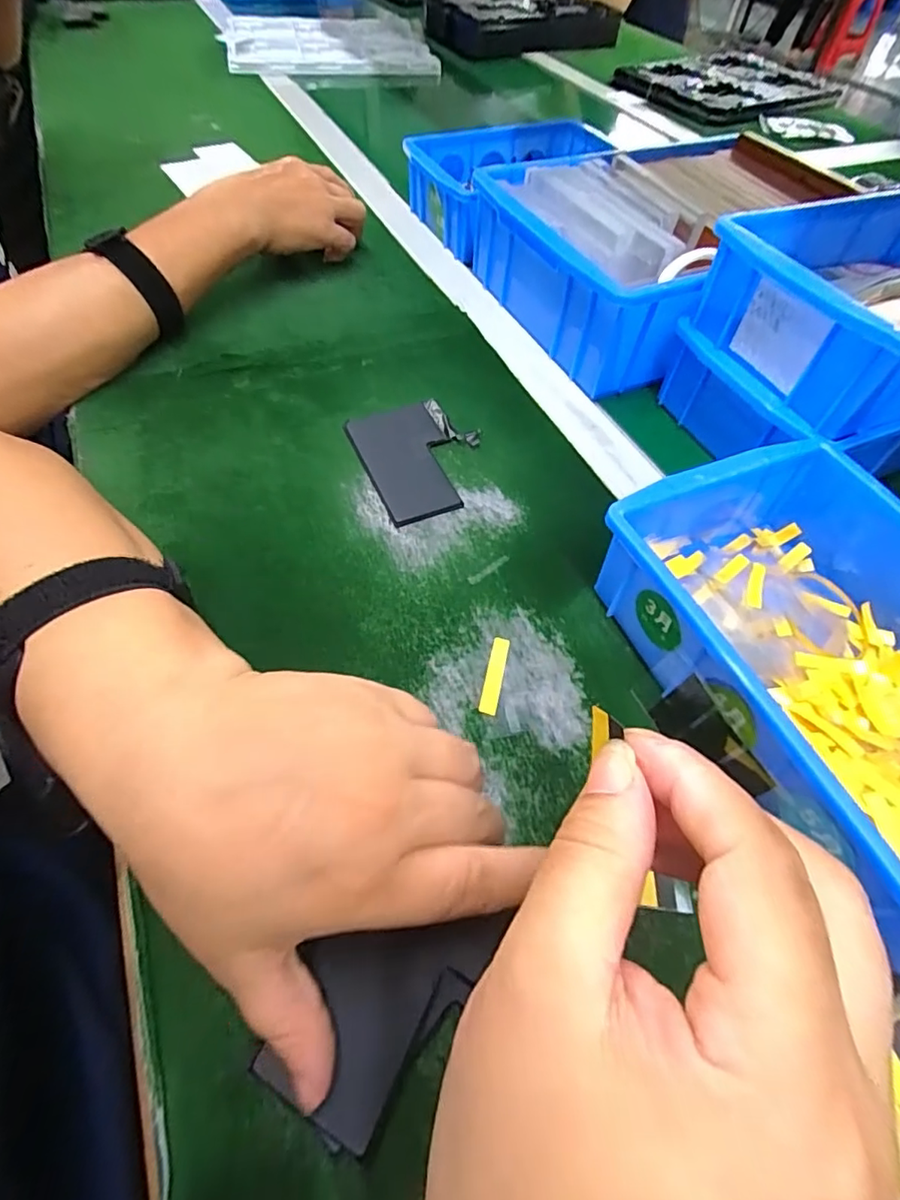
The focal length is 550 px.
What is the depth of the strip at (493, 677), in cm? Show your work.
Edges: (501, 637), (486, 716)
Physical size: about 3.9 cm
Size in the image = sqrt((501 - 486)^2 + (716 - 637)^2) = 80 px
Depth = focal length * physical size / size in the image = 550 * 3.9 / 80 = 26.8 cm
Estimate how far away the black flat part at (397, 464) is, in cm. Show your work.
Edges: (391, 409), (427, 519)
Physical size: about 7.4 cm
Size in the image = sqrt((427 - 391)^2 + (519 - 409)^2) = 116 px
Depth = focal length * physical size / size in the image = 550 * 7.4 / 116 = 35.1 cm
